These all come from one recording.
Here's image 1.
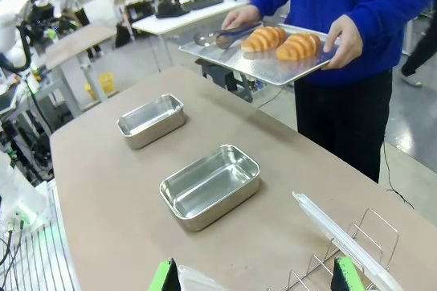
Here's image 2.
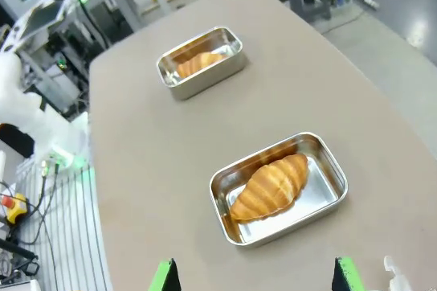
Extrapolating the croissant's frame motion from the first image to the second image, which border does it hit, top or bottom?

bottom

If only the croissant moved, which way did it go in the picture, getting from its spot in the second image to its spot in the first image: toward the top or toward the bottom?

toward the top

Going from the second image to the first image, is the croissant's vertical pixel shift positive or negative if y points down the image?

negative

